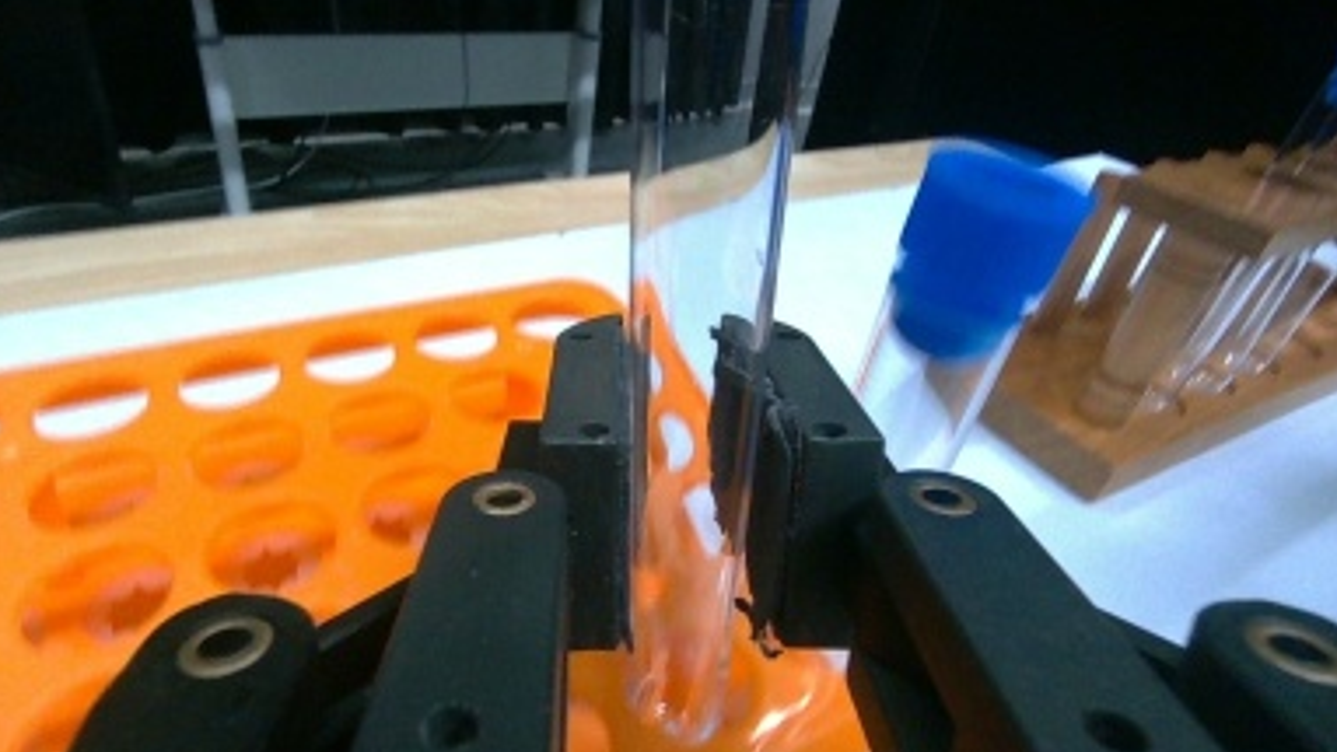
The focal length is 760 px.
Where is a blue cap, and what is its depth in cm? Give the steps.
Pixel: (999, 211)
Opposite edges: (918, 344), (1023, 162)
Span in pixels = √((1023 − 918)² + (344 − 162)²) = 210 px
Physical span ≈ 2.1 cm
Distance from the camera = focal length × physical span / span in pixels = 760 × 2.1 / 210 = 7.6 cm
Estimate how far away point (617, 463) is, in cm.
7.4
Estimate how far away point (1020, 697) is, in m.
0.049
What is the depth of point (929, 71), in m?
1.233
